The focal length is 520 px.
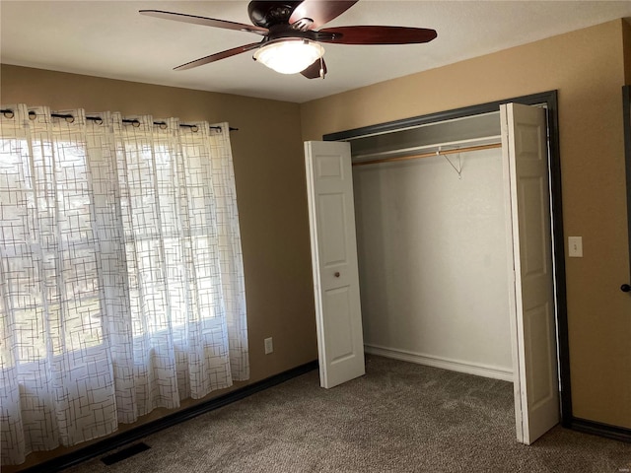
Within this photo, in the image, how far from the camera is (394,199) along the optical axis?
478 cm

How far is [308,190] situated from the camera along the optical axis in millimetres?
4035

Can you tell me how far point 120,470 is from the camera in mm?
3090

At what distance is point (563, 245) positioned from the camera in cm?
320

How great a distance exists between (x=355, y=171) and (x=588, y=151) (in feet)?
7.59

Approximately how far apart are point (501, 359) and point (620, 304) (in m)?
1.36

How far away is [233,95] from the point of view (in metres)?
4.17

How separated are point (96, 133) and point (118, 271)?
2.85 ft

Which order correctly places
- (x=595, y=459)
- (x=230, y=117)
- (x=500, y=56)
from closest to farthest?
(x=595, y=459) < (x=500, y=56) < (x=230, y=117)

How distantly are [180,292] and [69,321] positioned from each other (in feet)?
2.49

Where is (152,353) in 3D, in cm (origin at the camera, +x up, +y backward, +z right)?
(-79, -354, -110)

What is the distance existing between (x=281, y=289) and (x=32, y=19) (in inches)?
109

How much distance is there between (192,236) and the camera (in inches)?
148

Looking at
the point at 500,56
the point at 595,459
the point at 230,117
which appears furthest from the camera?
the point at 230,117

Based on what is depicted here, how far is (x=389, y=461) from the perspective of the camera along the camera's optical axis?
2.97 metres

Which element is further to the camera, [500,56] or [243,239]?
[243,239]

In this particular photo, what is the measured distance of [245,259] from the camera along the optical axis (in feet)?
13.9

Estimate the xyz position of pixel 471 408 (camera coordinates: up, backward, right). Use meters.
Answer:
(-1.18, -3.61, 1.08)

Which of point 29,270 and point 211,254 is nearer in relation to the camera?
point 29,270

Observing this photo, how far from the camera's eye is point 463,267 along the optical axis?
4391 millimetres

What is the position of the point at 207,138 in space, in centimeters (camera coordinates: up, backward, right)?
(72, -383, -79)

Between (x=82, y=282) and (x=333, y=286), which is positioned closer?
(x=82, y=282)

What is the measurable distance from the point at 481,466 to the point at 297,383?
1851 mm
